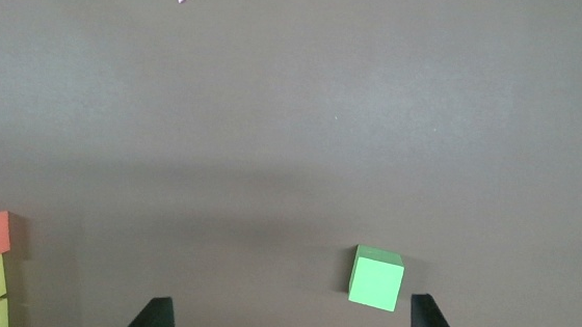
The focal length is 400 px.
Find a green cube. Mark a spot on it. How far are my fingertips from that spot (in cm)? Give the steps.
Where the fingertips would meet: pixel (293, 300), depth ≈ 16.4 cm
Green cube: pixel (376, 274), depth ≈ 51.2 cm
Forward = object depth − fingertip depth = 51.2 − 16.4 = 34.8 cm
Right of the fingertips ≈ 8.3 cm
Down from the fingertips ≈ 9.4 cm
Distance = √(forward² + right² + down²) = √(34.8² + 8.3² + 9.4²) = 37.0 cm
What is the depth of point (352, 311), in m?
0.572
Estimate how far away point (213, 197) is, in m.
0.570
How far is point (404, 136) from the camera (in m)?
0.558
